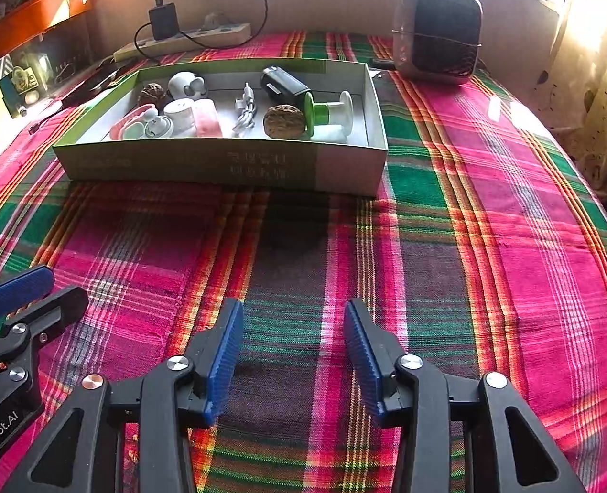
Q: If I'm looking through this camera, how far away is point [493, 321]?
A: ~125 millimetres.
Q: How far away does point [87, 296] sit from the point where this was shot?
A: ~122 millimetres.
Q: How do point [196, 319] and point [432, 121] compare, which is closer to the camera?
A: Point [196, 319].
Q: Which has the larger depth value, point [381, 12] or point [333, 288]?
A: Point [381, 12].
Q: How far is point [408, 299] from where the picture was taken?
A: ~134 millimetres.
